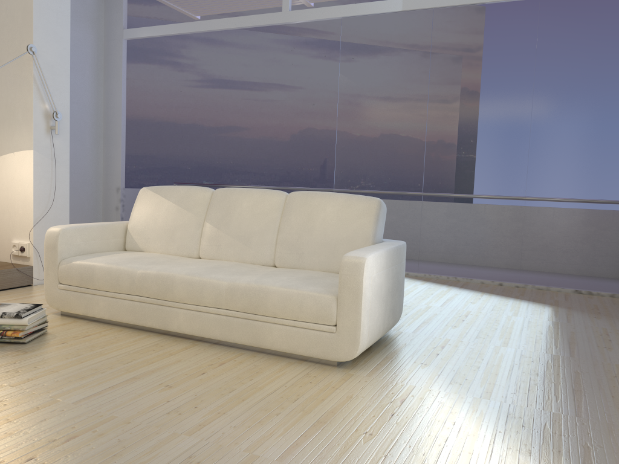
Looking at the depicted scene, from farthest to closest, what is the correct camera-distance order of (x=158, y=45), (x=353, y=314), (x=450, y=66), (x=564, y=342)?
(x=158, y=45) > (x=450, y=66) > (x=564, y=342) > (x=353, y=314)

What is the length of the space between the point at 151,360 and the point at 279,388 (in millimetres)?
713

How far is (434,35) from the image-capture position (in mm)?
5434

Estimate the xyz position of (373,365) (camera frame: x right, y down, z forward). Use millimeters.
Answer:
(321, 671, 2700)

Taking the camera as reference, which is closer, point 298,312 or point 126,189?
point 298,312

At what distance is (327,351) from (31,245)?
2.89 meters

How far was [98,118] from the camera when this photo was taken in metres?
7.22

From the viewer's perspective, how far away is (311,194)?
11.1ft

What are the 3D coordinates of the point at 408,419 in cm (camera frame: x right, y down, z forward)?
(38, 72, 207)

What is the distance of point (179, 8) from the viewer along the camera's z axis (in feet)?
26.4

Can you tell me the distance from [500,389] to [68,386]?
6.21 ft

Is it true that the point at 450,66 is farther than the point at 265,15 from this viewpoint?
No

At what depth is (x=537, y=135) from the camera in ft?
16.7

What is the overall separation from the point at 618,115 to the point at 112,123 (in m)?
5.95

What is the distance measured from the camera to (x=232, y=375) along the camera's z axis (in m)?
2.47

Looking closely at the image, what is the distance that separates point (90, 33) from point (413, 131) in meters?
4.46

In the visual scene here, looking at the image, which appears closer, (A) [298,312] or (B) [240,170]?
(A) [298,312]

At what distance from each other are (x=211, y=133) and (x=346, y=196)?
802cm

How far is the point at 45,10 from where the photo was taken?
13.9 feet

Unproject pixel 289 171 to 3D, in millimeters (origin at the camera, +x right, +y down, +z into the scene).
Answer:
(-414, -1267, 11297)

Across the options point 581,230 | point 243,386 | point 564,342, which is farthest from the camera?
point 581,230

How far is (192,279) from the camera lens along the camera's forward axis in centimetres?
296

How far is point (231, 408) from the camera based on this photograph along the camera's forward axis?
2.11m
